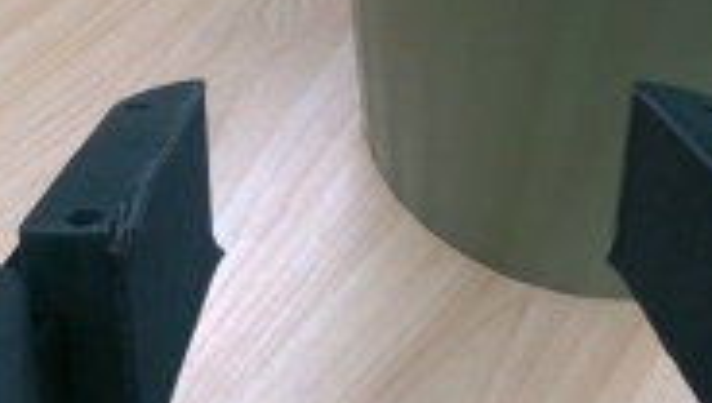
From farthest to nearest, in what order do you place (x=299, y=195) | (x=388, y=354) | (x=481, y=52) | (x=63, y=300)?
(x=299, y=195) > (x=388, y=354) > (x=481, y=52) > (x=63, y=300)

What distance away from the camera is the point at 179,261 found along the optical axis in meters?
0.095

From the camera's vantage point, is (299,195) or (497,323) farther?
(299,195)

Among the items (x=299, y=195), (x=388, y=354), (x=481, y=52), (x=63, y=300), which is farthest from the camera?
(x=299, y=195)

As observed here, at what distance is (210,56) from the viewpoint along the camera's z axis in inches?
13.25

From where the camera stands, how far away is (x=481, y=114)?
224mm

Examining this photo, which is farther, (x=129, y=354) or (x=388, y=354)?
(x=388, y=354)

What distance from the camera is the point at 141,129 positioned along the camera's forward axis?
0.310 ft

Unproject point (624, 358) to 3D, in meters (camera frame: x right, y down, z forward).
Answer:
(0.081, 0.047, 0.256)

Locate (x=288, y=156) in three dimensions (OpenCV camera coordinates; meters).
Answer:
(-0.025, -0.017, 0.304)

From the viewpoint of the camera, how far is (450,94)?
0.742 feet

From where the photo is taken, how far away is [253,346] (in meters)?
0.257

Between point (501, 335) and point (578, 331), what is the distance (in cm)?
2.4

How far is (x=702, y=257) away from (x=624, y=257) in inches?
0.88

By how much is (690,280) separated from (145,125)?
0.062 meters

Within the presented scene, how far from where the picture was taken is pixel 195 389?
249mm

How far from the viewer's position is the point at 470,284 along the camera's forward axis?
0.271m

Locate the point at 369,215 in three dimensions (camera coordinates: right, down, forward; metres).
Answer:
(0.004, 0.004, 0.288)

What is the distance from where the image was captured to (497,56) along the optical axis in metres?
0.205

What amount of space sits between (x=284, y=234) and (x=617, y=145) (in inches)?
4.61

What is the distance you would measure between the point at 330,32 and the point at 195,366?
0.155 m

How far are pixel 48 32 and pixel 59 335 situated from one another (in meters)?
0.297
